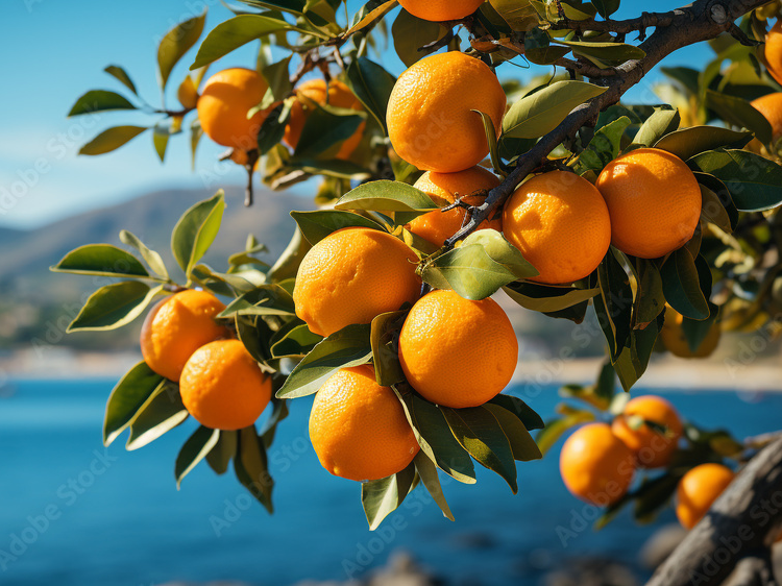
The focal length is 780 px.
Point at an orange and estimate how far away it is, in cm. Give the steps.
Pixel: (353, 279)
Edge pixels: (295, 302), (416, 255)
Size in pixels = √((416 − 295)² + (302 − 255)²) = 130 px
Actual size ≈ 7.1 cm
Depth = focal length × actual size ÷ size in pixels = 780 × 7.1 ÷ 130 = 42.6 cm
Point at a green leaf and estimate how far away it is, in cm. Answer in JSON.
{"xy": [748, 178], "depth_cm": 42.4}
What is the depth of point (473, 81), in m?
0.443
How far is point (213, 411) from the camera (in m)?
0.556
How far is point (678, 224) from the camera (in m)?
0.408
